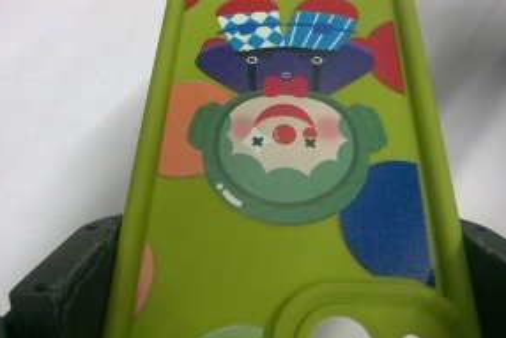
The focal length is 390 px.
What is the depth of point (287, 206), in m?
0.080
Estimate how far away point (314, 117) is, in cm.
8.8
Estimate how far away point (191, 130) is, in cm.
8.8
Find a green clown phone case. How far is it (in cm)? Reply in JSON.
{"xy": [292, 317], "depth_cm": 7.0}
